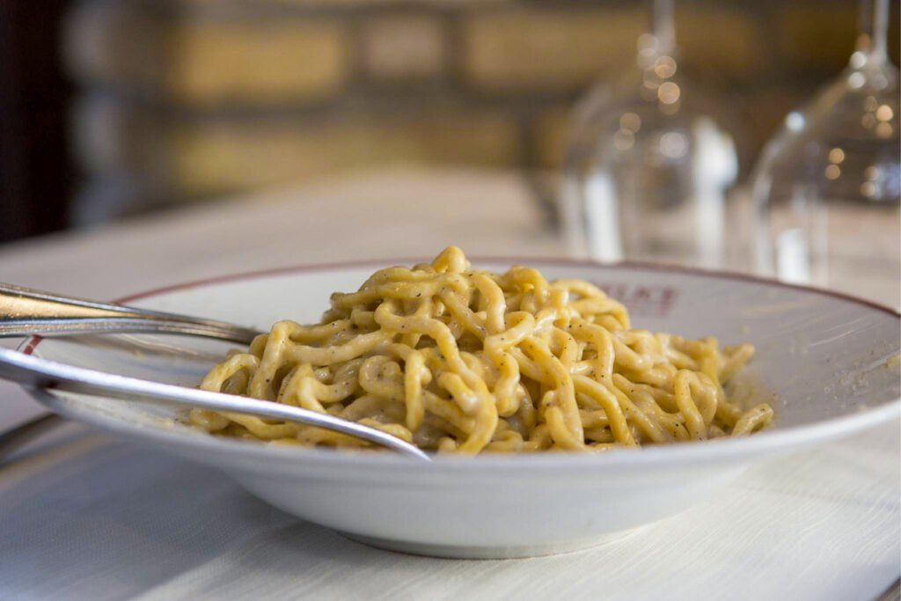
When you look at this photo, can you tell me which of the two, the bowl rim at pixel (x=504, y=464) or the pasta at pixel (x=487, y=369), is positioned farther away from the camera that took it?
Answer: The pasta is further.
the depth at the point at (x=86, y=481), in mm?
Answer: That's 573 mm.
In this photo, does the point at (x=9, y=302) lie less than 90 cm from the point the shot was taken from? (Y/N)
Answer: Y.
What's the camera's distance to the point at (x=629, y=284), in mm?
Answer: About 668 mm from the camera.
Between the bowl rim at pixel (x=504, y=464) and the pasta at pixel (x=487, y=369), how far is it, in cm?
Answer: I'd say 12 cm.
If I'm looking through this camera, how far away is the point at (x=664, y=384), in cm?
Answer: It's 59 cm away.
